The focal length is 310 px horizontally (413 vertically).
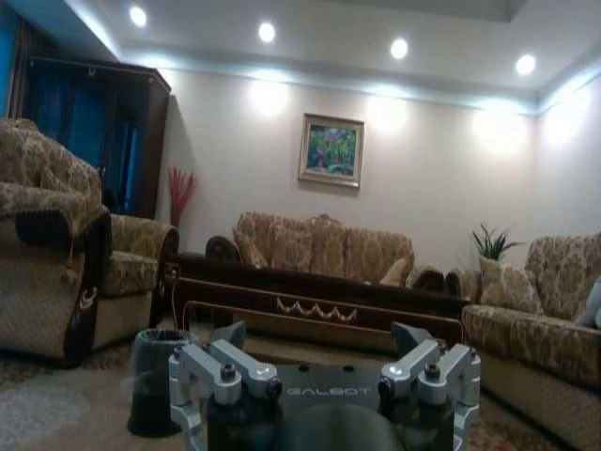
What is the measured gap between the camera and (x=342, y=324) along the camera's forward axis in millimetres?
1718

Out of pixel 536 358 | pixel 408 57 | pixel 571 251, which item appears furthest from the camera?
pixel 408 57

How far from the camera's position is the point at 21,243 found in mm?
1531

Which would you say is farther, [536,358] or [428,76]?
[428,76]

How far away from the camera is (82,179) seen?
233.7 centimetres

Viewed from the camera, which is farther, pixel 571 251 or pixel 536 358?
pixel 571 251

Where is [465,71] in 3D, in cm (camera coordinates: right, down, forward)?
(199.6, -145.9, 373.5)

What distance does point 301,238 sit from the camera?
3.453 meters

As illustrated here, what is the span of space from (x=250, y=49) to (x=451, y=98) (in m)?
2.655

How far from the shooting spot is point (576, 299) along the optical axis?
209.4 centimetres

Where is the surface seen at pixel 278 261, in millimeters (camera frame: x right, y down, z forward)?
(-263, 250, 3210)

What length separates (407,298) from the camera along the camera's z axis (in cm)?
169.9

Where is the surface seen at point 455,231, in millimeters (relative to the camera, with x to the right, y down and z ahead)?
(1915, 17, 3813)

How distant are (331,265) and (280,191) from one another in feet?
3.329

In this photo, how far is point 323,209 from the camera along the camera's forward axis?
12.723 ft

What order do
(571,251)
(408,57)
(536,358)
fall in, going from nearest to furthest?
(536,358)
(571,251)
(408,57)

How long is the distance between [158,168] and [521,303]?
401.0 cm

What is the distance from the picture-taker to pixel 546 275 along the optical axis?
7.829 feet

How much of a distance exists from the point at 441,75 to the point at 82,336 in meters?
4.149

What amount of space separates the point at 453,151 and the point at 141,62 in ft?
13.886

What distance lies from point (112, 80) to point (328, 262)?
3063 mm

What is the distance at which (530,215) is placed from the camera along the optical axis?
3.807 m

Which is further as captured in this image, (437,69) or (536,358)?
(437,69)
